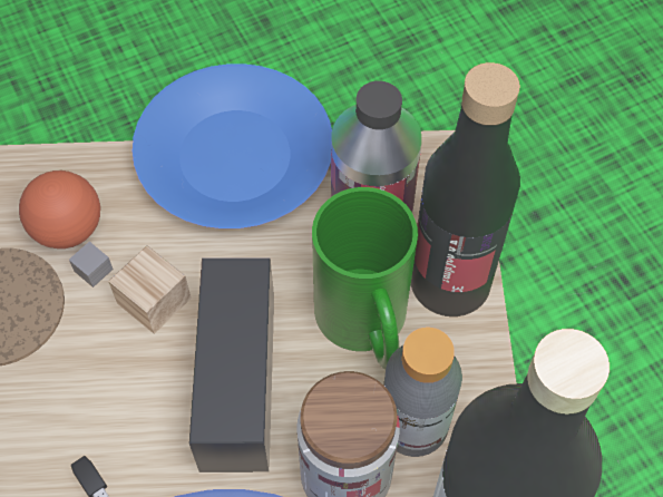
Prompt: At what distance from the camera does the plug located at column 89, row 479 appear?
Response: 700 mm

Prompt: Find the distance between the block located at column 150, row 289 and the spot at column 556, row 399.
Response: 381 mm

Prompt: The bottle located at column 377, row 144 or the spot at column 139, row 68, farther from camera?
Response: the spot at column 139, row 68

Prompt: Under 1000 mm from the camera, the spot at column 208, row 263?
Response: yes

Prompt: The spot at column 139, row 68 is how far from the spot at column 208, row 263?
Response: 236 mm

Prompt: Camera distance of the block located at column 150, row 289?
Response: 734 mm

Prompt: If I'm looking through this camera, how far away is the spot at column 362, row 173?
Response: 710 mm

